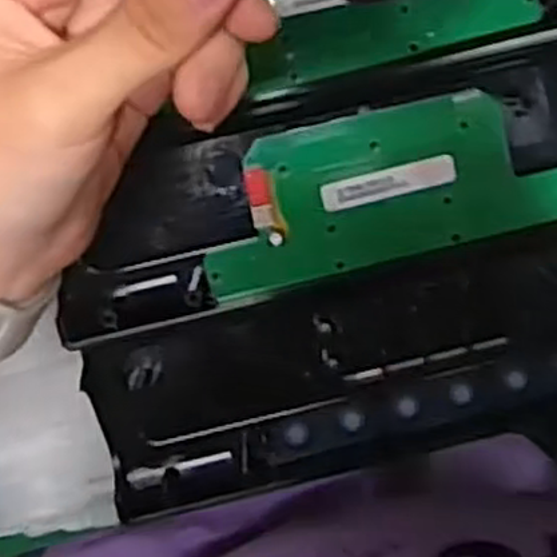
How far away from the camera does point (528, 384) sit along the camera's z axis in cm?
35.6

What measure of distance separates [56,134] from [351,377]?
0.176m

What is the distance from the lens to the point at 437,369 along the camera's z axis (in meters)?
0.355

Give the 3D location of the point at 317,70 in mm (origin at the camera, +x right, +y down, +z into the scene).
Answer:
(14, -75, 327)

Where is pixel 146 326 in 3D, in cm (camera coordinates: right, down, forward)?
(-4.7, 1.7, 33.5)

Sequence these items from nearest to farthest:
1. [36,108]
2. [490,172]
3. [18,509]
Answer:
[36,108] → [490,172] → [18,509]

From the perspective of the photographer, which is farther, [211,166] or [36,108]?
[211,166]

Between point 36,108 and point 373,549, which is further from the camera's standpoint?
point 373,549

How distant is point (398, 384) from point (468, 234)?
65 millimetres

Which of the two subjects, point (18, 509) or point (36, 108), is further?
point (18, 509)

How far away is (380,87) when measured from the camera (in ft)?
1.083

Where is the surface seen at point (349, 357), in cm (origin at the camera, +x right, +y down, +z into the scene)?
(2.7, 3.0, 35.3)

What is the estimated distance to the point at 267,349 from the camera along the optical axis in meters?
0.353

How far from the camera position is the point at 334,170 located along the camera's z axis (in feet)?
1.086

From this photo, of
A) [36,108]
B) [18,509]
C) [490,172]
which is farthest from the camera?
[18,509]

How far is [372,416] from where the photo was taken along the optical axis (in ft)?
1.172

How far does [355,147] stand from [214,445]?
12.6cm

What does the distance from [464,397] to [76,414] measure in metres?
0.148

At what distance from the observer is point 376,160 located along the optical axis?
0.331 metres

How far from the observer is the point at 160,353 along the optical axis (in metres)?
0.349

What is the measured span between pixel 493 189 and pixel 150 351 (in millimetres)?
140

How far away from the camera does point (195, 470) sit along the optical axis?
0.359 metres

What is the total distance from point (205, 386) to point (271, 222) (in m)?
0.070
